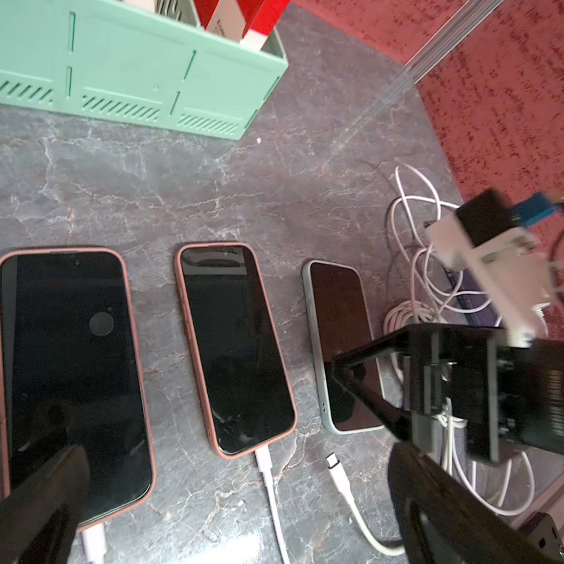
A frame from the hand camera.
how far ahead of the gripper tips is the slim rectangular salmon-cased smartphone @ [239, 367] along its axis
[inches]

4.9 inches

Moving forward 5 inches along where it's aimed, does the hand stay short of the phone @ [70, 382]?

no

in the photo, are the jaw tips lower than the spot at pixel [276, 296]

yes

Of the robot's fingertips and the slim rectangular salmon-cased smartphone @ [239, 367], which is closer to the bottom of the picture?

the robot's fingertips

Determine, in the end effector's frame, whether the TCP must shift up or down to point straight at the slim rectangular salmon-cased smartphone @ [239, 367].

down

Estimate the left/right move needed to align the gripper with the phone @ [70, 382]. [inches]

left: 3.9 inches

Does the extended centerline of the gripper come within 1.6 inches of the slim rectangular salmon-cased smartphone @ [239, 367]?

no

